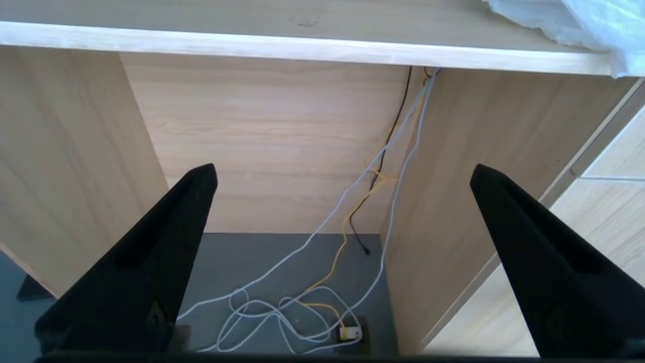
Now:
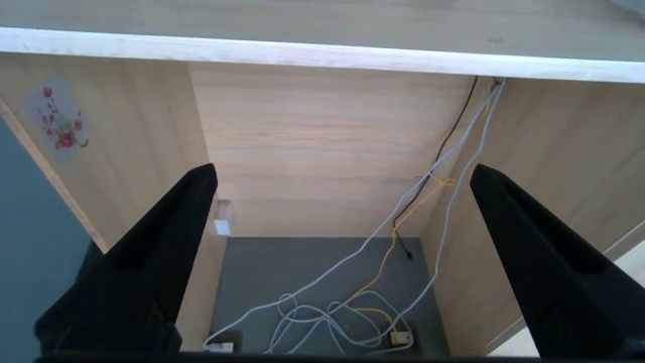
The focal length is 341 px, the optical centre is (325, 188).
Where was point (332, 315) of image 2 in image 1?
[282, 310]
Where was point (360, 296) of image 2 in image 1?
[312, 292]
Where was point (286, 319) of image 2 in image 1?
[236, 313]
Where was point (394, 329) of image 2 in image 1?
[342, 324]
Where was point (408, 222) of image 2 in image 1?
[363, 218]
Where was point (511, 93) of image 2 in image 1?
[441, 86]
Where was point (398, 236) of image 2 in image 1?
[354, 232]
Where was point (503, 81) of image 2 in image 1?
[433, 74]
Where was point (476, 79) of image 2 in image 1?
[410, 72]
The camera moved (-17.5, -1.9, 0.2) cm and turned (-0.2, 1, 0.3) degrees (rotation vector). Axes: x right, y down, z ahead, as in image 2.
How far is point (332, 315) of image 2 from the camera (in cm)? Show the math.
Same point in image 1: (282, 310)
Lens distortion: small
Without the rotation = (282, 310) rotated by (0.2, -1, -0.3) degrees = (277, 309)
Shift in x = 277 - 332 = -55 px
Pixels from centre = 277 - 325 = -48 px
Depth = (focal length * move right - pixels from centre * move ahead) / shift = (341 * (-17.5) - (-48) * 0.2) / (-55) = (-5967.5 - (-9.6)) / (-55) = -5957.9 / (-55) = 108.3 cm
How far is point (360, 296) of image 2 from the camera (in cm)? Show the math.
Same point in image 1: (312, 292)
Lens distortion: small
Without the rotation = (312, 292) rotated by (0.2, -1, -0.3) degrees = (307, 291)
Shift in x = 307 - 360 = -53 px
Pixels from centre = 307 - 325 = -18 px
Depth = (focal length * move right - pixels from centre * move ahead) / shift = (341 * (-17.5) - (-18) * 0.2) / (-53) = (-5967.5 - (-3.6)) / (-53) = -5963.9 / (-53) = 112.5 cm
